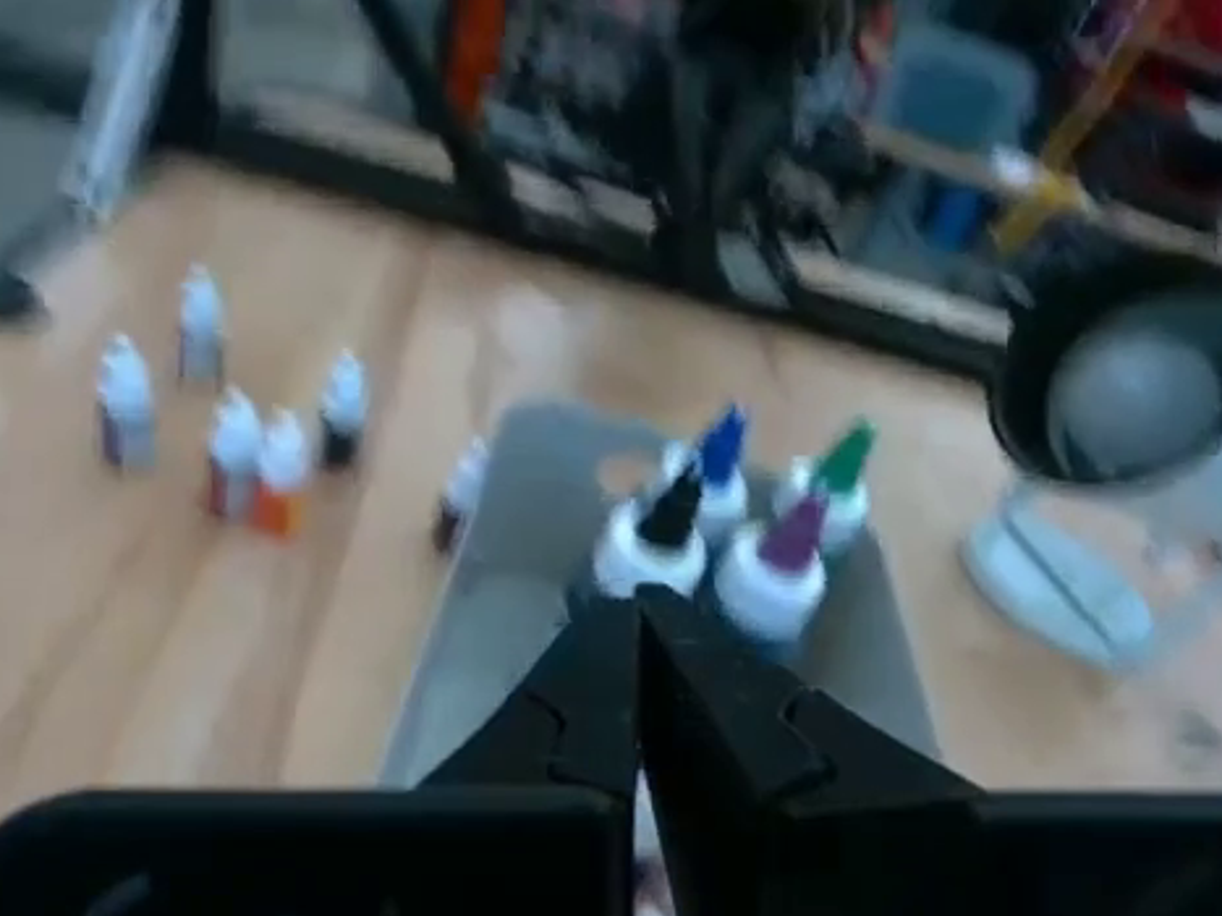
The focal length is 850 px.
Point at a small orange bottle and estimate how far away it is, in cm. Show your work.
Position in the image: (281, 464)
Endpoints: (273, 536), (292, 414)
Span in pixels = √((292 - 273)² + (536 - 414)²) = 123 px
Real span ≈ 4.8 cm
Distance = focal length · real span / span in pixels = 850 · 4.8 / 123 = 33.2 cm
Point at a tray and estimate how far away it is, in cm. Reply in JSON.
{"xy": [537, 519], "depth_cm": 32.4}
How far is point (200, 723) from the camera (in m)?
0.253
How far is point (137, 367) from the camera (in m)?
0.313
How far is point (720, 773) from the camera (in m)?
0.069
